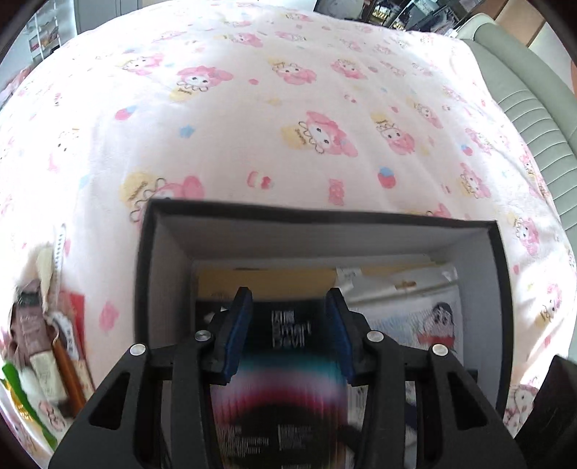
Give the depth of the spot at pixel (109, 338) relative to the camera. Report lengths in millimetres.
Roughly 137 millimetres from the viewpoint.
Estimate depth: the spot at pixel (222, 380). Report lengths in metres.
That's 0.066 metres.
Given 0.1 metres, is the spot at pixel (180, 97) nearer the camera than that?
nope
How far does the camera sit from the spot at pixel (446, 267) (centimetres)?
It's roughly 22.0 centimetres from the lens.
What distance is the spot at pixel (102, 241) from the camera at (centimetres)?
16.2 centimetres or so.
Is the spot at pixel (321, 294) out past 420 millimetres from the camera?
nope
